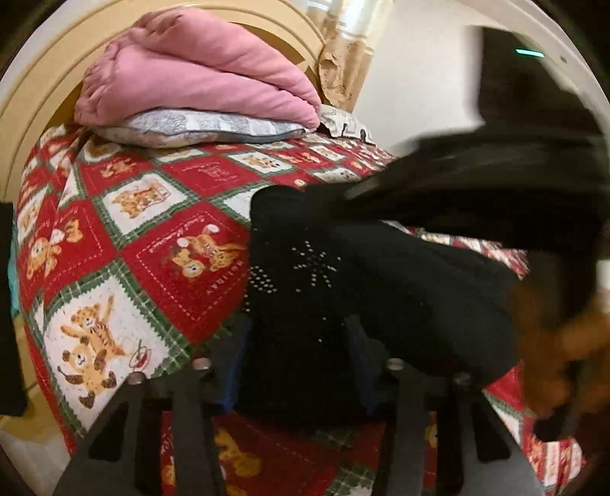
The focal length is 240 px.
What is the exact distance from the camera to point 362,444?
0.295 feet

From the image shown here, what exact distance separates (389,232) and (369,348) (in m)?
0.13

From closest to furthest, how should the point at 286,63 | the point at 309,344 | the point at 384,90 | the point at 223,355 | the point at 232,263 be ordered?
the point at 223,355, the point at 309,344, the point at 232,263, the point at 286,63, the point at 384,90

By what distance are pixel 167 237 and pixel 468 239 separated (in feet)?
1.79

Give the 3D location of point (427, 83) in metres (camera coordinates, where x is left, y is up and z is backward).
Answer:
(-1.074, 1.468, -1.296)

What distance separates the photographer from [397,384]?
65mm

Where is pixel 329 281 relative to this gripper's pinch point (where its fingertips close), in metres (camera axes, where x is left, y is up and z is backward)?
(-0.018, 0.023, -0.004)

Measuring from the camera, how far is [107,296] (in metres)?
0.11

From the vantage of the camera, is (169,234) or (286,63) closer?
(169,234)

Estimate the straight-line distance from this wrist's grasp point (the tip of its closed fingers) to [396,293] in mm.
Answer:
67

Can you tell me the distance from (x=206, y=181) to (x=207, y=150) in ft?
0.37

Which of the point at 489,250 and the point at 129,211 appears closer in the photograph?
the point at 129,211

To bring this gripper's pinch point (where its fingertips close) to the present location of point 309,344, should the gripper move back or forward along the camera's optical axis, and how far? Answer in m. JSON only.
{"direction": "back", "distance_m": 0.021}

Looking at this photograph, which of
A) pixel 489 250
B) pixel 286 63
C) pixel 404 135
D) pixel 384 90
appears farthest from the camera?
pixel 404 135

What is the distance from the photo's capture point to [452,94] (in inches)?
48.94

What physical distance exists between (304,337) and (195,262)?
0.09m

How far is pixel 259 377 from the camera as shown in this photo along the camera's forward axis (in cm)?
9.7

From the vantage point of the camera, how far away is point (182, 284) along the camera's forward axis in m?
0.13

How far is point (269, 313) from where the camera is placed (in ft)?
0.38

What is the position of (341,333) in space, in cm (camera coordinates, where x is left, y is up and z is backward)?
(-2.2, -3.7, -11.2)

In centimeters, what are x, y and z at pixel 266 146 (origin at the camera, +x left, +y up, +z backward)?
(6.3, 22.6, -42.3)

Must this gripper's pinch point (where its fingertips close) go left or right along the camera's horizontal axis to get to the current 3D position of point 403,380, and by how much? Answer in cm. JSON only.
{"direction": "right", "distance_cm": 3.5}

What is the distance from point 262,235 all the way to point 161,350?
0.09 metres

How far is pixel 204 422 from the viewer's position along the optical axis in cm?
5.1

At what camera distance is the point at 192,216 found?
17.9 centimetres

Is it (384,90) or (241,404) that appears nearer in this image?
(241,404)

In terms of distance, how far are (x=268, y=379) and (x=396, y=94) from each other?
6.978 ft
